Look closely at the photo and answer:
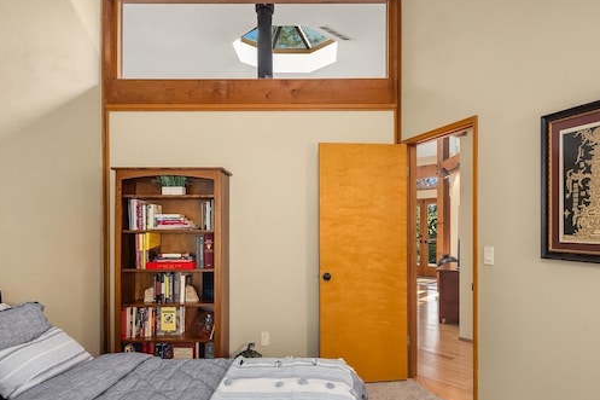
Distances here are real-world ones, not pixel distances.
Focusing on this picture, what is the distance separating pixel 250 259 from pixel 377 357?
4.62 ft

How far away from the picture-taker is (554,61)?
2.04 metres

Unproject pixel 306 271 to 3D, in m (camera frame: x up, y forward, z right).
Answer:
(-0.65, 3.31, 0.06)

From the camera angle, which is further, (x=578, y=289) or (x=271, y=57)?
(x=271, y=57)

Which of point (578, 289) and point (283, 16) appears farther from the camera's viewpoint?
point (283, 16)

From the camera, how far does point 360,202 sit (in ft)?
10.4

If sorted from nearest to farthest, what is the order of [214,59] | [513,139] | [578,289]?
1. [578,289]
2. [513,139]
3. [214,59]

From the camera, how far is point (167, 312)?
3.07 metres

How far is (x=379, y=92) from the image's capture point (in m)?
3.32

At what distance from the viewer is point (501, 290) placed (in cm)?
231

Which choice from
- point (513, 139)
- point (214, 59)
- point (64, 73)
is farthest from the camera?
point (214, 59)

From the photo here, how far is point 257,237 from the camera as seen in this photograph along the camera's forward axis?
11.0 feet

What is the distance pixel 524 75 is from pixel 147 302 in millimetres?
3231

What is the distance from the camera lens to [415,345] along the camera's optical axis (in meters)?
3.19

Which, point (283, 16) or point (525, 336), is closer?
point (525, 336)

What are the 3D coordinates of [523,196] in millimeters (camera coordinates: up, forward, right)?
(22, 2207, 1399)

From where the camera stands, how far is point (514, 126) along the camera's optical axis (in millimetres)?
2267

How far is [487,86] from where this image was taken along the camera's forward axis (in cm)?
247

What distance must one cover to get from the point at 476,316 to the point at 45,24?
3714 mm

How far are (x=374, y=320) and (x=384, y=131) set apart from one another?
1698 millimetres

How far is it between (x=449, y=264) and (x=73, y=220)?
18.4ft

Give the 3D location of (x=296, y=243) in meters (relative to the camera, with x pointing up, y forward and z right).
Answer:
(-0.40, 3.33, -0.03)

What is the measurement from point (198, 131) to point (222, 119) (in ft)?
0.80
